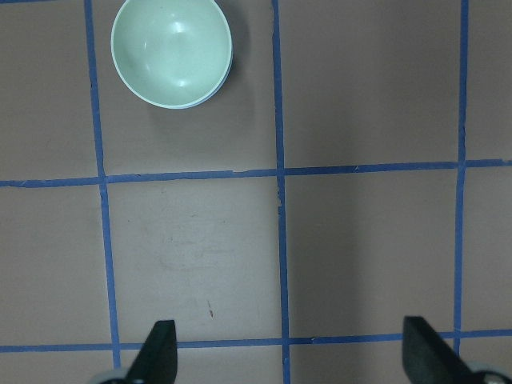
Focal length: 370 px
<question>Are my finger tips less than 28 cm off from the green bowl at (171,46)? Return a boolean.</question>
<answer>False</answer>
